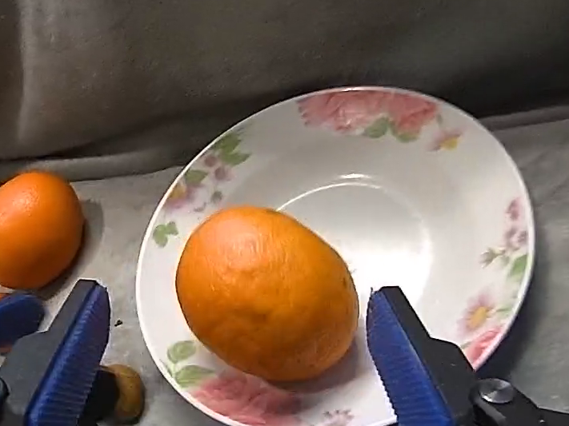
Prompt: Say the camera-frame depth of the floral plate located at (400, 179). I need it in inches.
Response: Looks like 9.1 in.

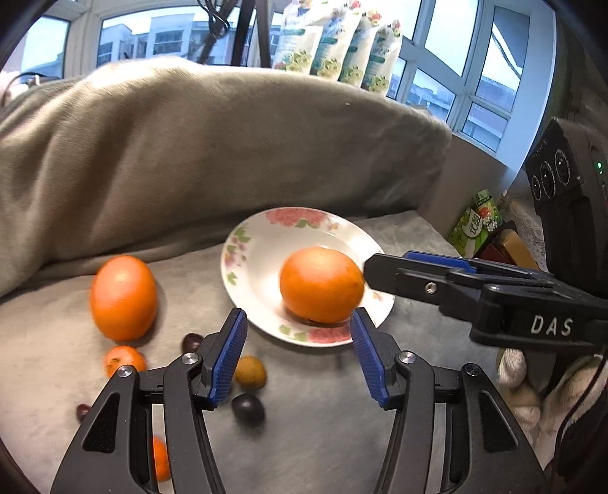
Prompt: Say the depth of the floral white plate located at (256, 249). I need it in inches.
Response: Looks like 9.7 in.

